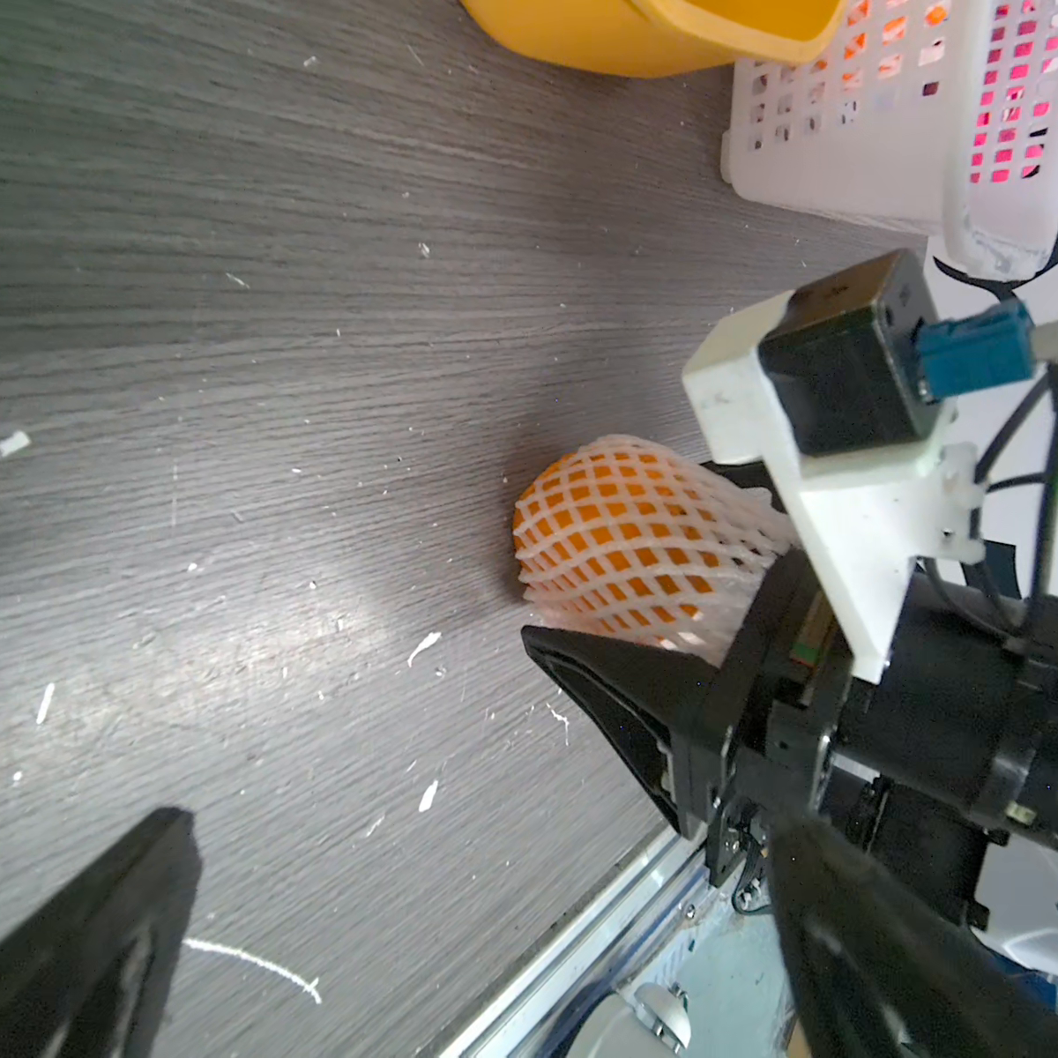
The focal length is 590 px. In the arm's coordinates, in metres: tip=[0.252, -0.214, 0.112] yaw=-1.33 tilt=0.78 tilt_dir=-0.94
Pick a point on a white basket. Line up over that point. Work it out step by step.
White basket: at (923, 130)
Going straight down, the gripper lands at: (233, 650)
Offset right in the picture ≈ 0.218 m
Offset up in the picture ≈ 0.148 m
Picture right, in the arm's axes = (cos(yaw), sin(yaw)) = (cos(-1.33), sin(-1.33)) = (0.238, -0.971)
Picture up, in the arm's axes = (-sin(yaw), cos(yaw)) = (0.971, 0.238)
Move = offset right × picture right + offset up × picture up = 0.218 × (0.238, -0.971) + 0.148 × (0.971, 0.238) = (0.196, -0.176) m
Target = tip + move = (0.252, -0.214) + (0.196, -0.176) = (0.448, -0.390) m
Distance to move = √(0.196² + (-0.176)²) = 0.263 m
Lined up already (within 0.02 m)? 0.263 ≥ 0.02, so no
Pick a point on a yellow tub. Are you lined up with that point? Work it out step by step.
Yellow tub: at (636, 38)
Going straight down, the gripper lands at: (233, 650)
Offset right in the picture ≈ 0.104 m
Offset up in the picture ≈ 0.156 m
Picture right, in the arm's axes = (cos(yaw), sin(yaw)) = (cos(-1.33), sin(-1.33)) = (0.238, -0.971)
Picture up, in the arm's axes = (-sin(yaw), cos(yaw)) = (0.971, 0.238)
Move = offset right × picture right + offset up × picture up = 0.104 × (0.238, -0.971) + 0.156 × (0.971, 0.238) = (0.176, -0.064) m
Target = tip + move = (0.252, -0.214) + (0.176, -0.064) = (0.428, -0.278) m
Distance to move = √(0.176² + (-0.064)²) = 0.187 m
Lined up (within 0.02 m)? 0.187 ≥ 0.02, so no
